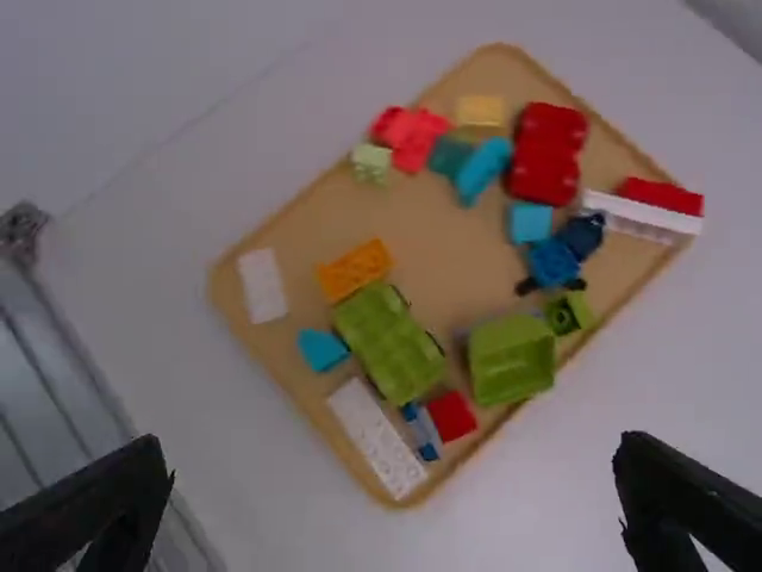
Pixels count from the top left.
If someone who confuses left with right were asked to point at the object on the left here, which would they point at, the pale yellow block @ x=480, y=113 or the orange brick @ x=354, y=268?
the pale yellow block
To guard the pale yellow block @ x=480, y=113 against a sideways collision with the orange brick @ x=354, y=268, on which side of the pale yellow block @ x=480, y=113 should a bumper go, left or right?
left
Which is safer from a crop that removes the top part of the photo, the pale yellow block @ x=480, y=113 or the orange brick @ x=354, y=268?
the orange brick
